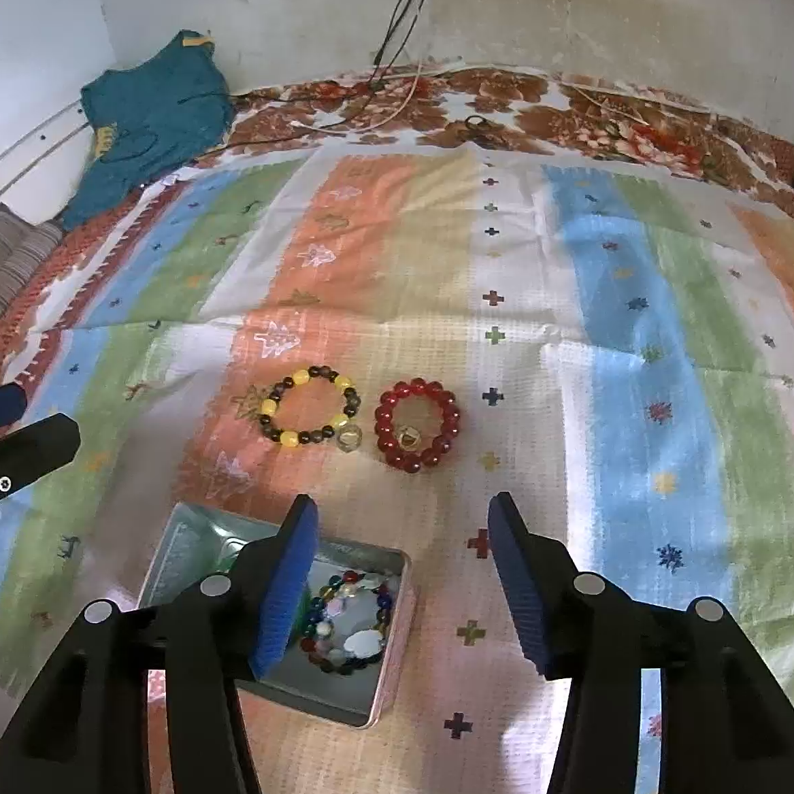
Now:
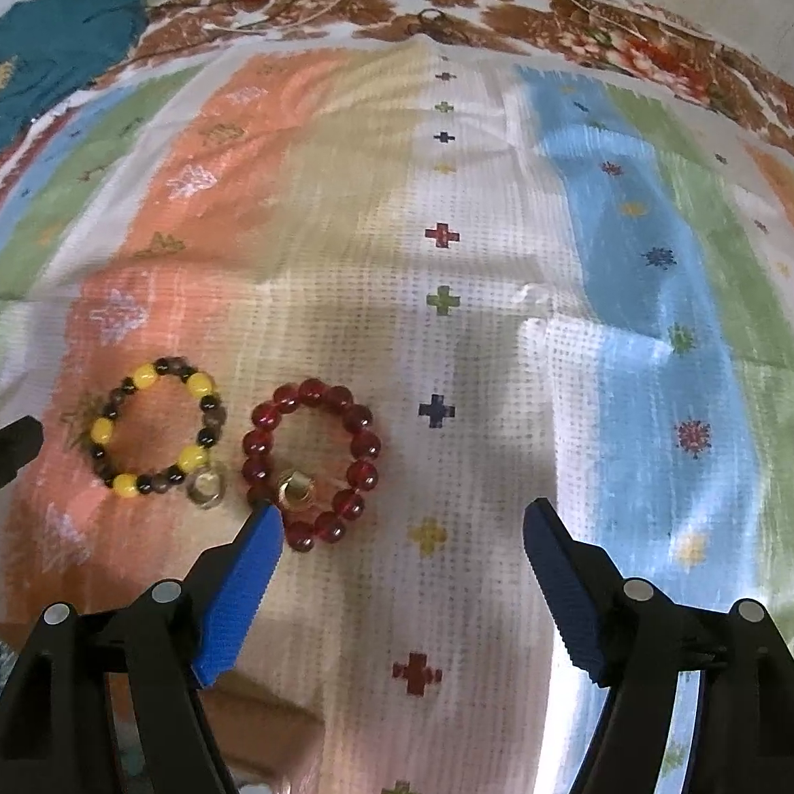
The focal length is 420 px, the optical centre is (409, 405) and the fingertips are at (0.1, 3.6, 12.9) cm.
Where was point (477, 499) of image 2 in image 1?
[518, 441]
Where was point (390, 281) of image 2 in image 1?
[463, 324]
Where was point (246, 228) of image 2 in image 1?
[364, 291]
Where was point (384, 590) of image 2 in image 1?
[463, 492]
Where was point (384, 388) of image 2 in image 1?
[461, 384]
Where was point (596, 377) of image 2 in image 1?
[591, 377]
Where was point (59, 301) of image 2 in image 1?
[224, 325]
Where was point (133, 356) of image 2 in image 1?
[289, 365]
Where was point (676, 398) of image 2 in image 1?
[648, 389]
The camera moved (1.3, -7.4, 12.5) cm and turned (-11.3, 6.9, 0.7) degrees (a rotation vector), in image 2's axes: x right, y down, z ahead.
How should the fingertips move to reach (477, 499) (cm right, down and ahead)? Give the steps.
In image 1: (518, 441)
Lens distortion: small
Corrected for the turn = (518, 441) rotated by (11.3, -6.9, -0.7) degrees = (465, 357)
Parallax in y = 357 - 499 = -142 px
Pixels from centre = 357 - 405 = -48 px
Depth = (focal length * move down - pixels from centre * move ahead) / parallax = (420 * (-7.4) - (-48) * 12.5) / (-142) = (-3108 - (-600)) / (-142) = -2508 / (-142) = 17.7 cm
Right of the camera = (x - centre x) * depth / focal length = (477 - 409) * 17.7 / 420 = 2.9 cm
Down from the camera = (y - centre y) * depth / focal length = (499 - 405) * 17.7 / 420 = 4.0 cm
Offset = (right, down, depth) - fingertips = (2.9, 4.0, 17.7) - (0.1, 3.6, 12.9) = (2.8, 0.4, 4.8) cm
Between the fingers? no
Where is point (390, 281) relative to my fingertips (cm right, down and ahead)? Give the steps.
In image 1: (463, 324)
Lens distortion: small
Corrected for the turn = (463, 324) rotated by (11.3, -6.9, -0.7) degrees = (412, 234)
Parallax in y = 234 - 281 = -47 px
Pixels from centre = 234 - 405 = -171 px
Depth = (focal length * move down - pixels from centre * move ahead) / parallax = (420 * (-7.4) - (-171) * 12.5) / (-47) = (-3108 - (-2137.5)) / (-47) = -970.5 / (-47) = 20.6 cm
Right of the camera: about -1.0 cm
Down from the camera: about -6.3 cm
Offset = (right, down, depth) - fingertips = (-1.0, -6.3, 20.6) - (0.1, 3.6, 12.9) = (-1.1, -9.9, 7.7) cm
Between the fingers? no
